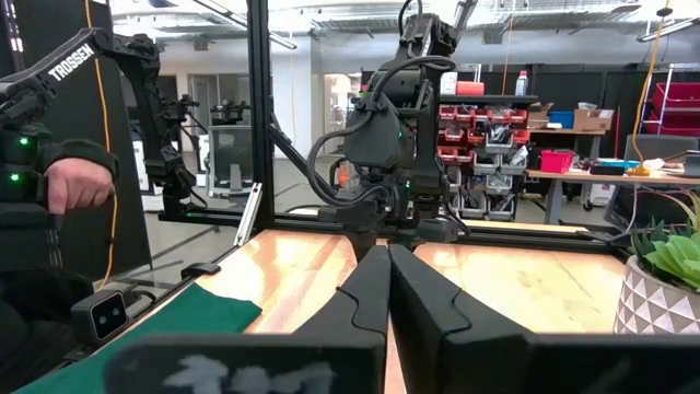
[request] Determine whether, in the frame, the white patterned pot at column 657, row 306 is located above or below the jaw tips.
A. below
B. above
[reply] A
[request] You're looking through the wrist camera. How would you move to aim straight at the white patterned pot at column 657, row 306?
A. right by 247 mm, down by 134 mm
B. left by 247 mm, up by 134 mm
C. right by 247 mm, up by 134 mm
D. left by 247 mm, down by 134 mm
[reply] A
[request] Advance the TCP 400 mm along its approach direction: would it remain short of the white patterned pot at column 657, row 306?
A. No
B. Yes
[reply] A
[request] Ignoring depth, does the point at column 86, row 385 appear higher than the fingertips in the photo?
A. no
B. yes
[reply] A
